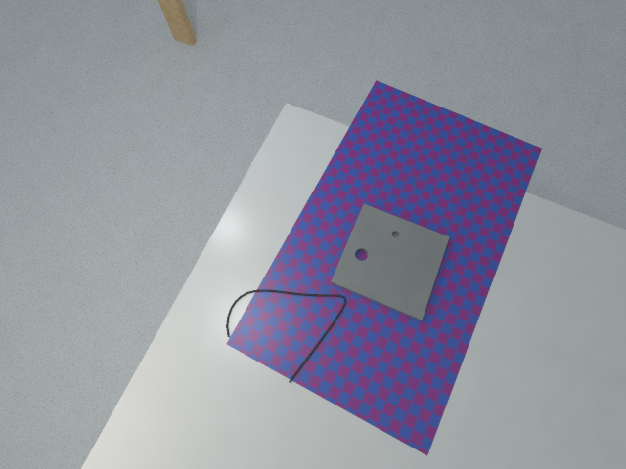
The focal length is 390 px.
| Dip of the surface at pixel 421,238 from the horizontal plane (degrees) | 0 degrees |
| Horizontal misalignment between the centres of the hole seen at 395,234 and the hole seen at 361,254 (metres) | 0.084 meters |
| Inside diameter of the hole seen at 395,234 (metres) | 0.016 meters |
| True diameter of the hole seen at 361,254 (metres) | 0.026 meters |
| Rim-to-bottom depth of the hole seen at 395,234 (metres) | 0.010 meters |
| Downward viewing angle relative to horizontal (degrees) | 71 degrees |
